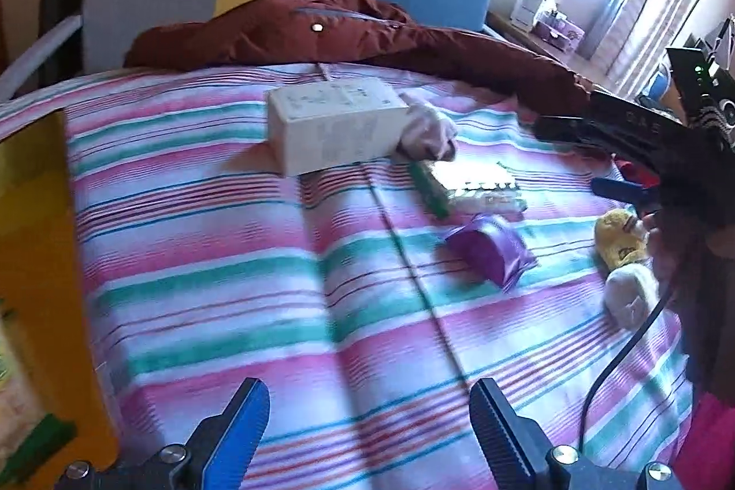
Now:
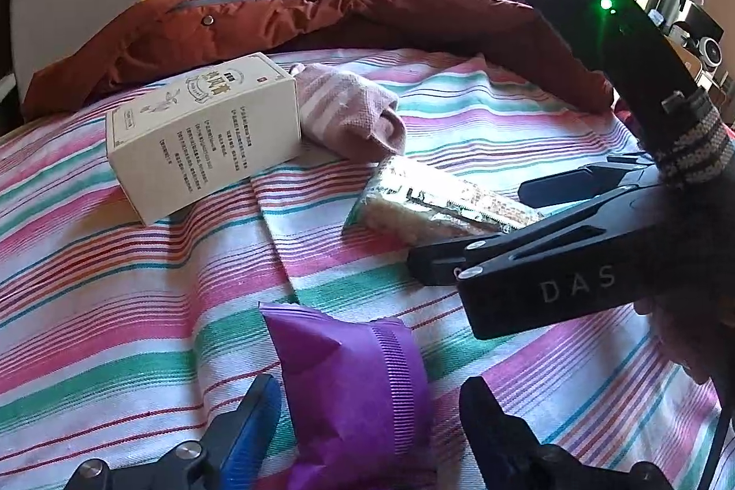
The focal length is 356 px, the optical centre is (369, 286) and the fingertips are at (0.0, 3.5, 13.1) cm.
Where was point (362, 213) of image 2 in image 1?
[427, 202]
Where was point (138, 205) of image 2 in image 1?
[288, 162]
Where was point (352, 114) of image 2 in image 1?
[431, 137]
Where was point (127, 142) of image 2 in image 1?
[299, 119]
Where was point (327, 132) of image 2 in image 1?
[413, 145]
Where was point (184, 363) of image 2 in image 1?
[318, 267]
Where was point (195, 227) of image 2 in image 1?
[324, 186]
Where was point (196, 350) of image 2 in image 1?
[331, 260]
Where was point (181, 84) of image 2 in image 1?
[328, 87]
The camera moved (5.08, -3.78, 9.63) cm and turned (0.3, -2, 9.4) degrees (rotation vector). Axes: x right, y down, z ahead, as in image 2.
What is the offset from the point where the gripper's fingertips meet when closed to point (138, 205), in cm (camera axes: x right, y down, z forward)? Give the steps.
In image 1: (288, 162)
Lens distortion: too large to triangulate
Estimated depth ≈ 14.6 cm
Right of the camera ≈ -11.4 cm
Down from the camera ≈ -4.0 cm
Offset = (right, down, depth) - fingertips = (-11.4, -4.0, 14.6) - (0.0, 3.5, 13.1) = (-11.4, -7.5, 1.5) cm
Would closing now pinch that exact spot? no
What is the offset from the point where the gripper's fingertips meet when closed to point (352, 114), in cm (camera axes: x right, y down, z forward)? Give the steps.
In image 1: (431, 137)
Lens distortion: too large to triangulate
Estimated depth ≈ 17.8 cm
Right of the camera ≈ -0.9 cm
Down from the camera ≈ -9.4 cm
Offset = (right, down, depth) - fingertips = (-0.9, -9.4, 17.8) - (0.0, 3.5, 13.1) = (-0.9, -12.9, 4.7) cm
Would closing now pinch that exact spot? no
